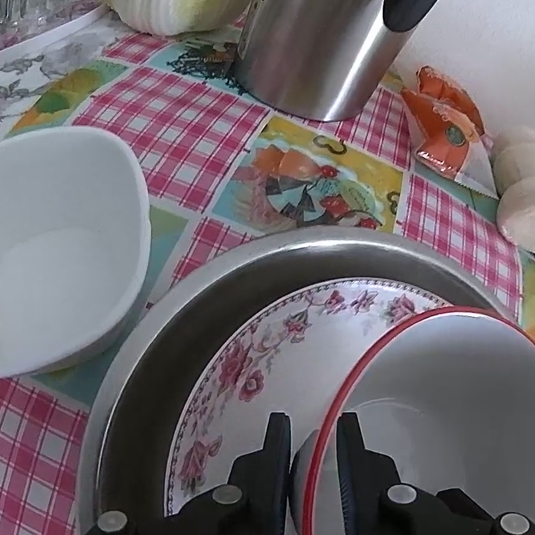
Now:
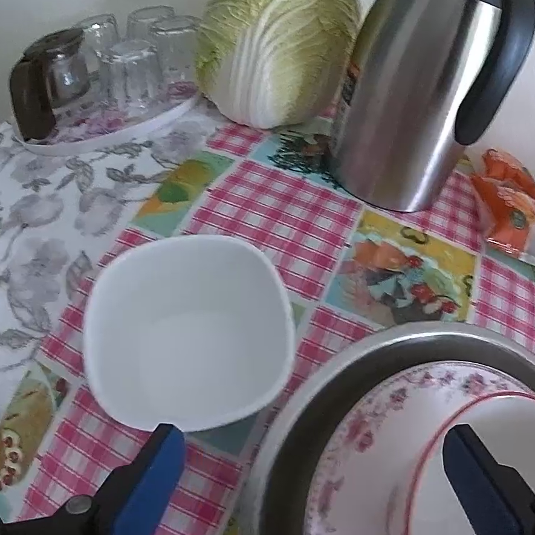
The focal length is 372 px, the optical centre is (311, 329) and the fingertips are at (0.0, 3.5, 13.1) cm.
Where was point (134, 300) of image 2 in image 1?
out of view
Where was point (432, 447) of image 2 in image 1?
[344, 392]
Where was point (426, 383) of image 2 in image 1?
[335, 307]
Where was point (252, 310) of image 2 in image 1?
[112, 218]
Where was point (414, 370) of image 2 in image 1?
[317, 288]
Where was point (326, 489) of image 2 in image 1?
[196, 455]
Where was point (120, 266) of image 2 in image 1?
out of view
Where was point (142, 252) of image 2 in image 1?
out of view
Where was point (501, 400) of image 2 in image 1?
[440, 324]
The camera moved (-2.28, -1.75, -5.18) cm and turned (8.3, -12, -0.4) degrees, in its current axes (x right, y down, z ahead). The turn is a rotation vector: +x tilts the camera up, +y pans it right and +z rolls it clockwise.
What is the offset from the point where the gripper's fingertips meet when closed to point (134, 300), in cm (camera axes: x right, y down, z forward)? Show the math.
Match in image 1: out of view, so can't triangulate
Depth by eye ≈ 20.8 cm
Right of the camera ≈ -10.8 cm
Down from the camera ≈ -1.8 cm
Offset = (right, down, depth) − fingertips = (-10.8, -1.8, 20.8) − (0.0, 3.5, 13.1) = (-10.8, -5.3, 7.7) cm
Between the fingers? no
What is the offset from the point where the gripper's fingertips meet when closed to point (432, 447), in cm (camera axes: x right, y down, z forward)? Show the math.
Match in image 1: (344, 392)
Lens distortion: too large to triangulate
Depth by eye ≈ 13.5 cm
Right of the camera ≈ 4.7 cm
Down from the camera ≈ 4.6 cm
Offset = (right, down, depth) − fingertips = (4.7, 4.6, 13.5) − (0.0, 3.5, 13.1) = (4.7, 1.1, 0.4) cm
Between the fingers? maybe
